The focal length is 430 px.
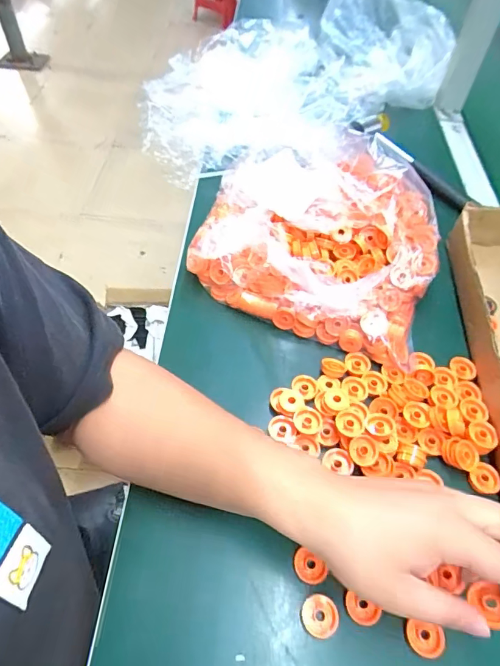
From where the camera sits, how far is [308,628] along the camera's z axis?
0.315 m

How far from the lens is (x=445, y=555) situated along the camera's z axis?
0.245m

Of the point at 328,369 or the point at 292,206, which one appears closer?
the point at 328,369

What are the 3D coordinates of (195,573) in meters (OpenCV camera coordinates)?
(-0.042, 0.188, 0.336)

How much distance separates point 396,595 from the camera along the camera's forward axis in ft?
0.823

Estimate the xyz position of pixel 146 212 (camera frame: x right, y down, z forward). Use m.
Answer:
(-0.436, -0.506, 1.814)

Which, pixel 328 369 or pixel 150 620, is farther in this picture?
pixel 328 369

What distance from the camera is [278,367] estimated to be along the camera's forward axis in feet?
1.494

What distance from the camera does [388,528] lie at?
256mm

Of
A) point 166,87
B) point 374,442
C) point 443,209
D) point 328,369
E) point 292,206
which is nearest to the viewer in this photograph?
point 374,442

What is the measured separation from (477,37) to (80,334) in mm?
834

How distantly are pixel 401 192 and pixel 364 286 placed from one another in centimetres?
13.2

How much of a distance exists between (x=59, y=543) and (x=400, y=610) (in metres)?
0.220

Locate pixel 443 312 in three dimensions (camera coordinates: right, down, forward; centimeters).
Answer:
(25.2, -2.7, 56.1)

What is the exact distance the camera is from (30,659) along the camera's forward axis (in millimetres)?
257

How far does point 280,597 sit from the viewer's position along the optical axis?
327mm

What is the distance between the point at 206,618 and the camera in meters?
0.319

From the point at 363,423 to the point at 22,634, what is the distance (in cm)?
28.8

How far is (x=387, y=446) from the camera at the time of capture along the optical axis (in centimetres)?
38.4

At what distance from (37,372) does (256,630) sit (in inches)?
9.49

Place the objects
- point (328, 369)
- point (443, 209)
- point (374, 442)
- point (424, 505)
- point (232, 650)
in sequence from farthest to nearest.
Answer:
point (443, 209)
point (328, 369)
point (374, 442)
point (232, 650)
point (424, 505)

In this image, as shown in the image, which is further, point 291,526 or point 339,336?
point 339,336

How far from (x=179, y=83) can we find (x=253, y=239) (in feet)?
1.445
